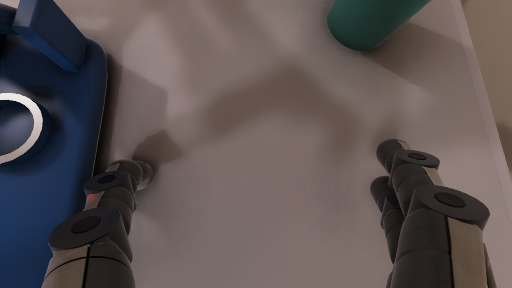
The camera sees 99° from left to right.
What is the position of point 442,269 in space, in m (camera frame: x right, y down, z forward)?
(0.038, 0.025, 0.044)

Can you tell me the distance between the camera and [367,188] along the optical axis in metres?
0.158

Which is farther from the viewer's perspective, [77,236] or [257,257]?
[257,257]

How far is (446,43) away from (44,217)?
0.327 m

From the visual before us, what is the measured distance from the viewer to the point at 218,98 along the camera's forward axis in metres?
0.160

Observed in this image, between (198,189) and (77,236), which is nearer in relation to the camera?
(77,236)

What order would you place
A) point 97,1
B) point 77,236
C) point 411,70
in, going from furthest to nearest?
point 411,70
point 97,1
point 77,236

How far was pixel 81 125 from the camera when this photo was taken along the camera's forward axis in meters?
0.131

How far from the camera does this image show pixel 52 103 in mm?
131

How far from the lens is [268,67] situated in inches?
6.75

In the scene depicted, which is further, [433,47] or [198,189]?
[433,47]

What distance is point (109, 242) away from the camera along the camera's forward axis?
0.068m

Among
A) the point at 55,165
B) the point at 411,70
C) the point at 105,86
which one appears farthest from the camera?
the point at 411,70

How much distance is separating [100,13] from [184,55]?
70 mm

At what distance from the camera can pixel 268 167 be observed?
15.2 centimetres

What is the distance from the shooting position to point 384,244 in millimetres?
150

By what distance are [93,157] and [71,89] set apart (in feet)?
0.144

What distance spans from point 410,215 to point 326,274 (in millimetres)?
97

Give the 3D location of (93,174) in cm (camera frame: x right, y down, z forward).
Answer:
(-10.1, 1.9, 13.7)

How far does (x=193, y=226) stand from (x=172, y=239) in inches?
0.55

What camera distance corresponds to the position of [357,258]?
14.5 cm

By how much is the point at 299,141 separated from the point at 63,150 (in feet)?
0.478

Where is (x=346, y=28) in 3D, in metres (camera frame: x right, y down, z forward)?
(0.070, -0.090, 0.171)
